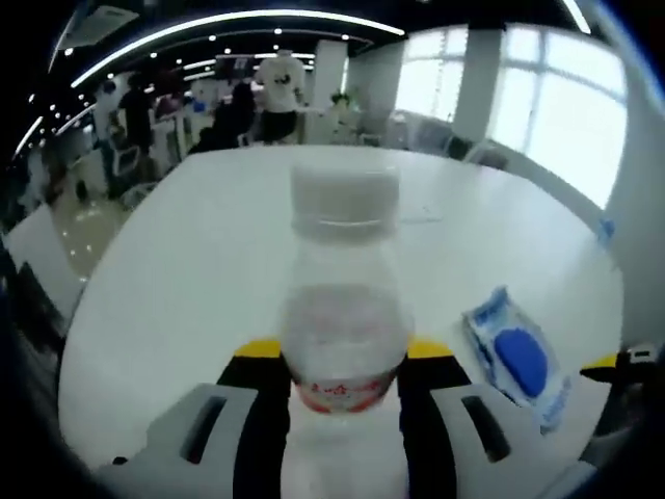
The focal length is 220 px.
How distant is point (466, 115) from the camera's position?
2.27 metres

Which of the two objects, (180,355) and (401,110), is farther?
(401,110)

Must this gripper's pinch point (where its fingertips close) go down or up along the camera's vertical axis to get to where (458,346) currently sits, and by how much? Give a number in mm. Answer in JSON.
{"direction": "down", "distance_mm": 69}

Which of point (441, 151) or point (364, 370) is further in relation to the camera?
point (441, 151)

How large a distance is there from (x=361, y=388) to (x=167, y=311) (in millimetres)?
253

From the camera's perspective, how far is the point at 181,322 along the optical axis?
0.631 feet

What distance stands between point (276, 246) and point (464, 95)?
3.28 meters

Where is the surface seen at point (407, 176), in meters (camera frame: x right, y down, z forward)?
(0.213, -0.218, 0.665)

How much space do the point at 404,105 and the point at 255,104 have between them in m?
2.88

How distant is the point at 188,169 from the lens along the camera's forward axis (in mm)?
569

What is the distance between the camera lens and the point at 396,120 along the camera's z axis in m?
2.49

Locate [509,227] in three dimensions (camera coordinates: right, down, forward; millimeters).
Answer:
(471, -47, 486)

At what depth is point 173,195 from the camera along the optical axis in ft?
1.39

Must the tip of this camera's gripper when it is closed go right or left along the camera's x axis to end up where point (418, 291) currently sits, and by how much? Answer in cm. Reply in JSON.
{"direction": "right", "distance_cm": 10.5}

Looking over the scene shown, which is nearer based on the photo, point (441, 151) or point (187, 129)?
point (441, 151)

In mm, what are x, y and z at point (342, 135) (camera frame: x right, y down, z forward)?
(12, -1519, 2838)

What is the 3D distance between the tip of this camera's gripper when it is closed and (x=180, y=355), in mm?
182

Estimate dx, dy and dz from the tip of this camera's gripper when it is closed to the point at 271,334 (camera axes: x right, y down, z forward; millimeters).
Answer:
(-70, 43, 84)

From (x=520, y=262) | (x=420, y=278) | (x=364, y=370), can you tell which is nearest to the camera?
(x=364, y=370)

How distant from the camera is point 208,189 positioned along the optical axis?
0.46 meters

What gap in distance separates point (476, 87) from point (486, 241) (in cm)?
294.2

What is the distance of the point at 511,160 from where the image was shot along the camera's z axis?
1822 mm

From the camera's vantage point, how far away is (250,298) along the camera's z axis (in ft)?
0.79

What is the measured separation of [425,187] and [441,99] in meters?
3.19

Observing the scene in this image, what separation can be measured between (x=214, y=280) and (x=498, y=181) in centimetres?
126.3

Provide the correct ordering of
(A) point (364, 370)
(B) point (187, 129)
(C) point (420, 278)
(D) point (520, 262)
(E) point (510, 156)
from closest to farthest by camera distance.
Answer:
(A) point (364, 370) → (C) point (420, 278) → (D) point (520, 262) → (E) point (510, 156) → (B) point (187, 129)

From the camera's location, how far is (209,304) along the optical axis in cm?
22.2
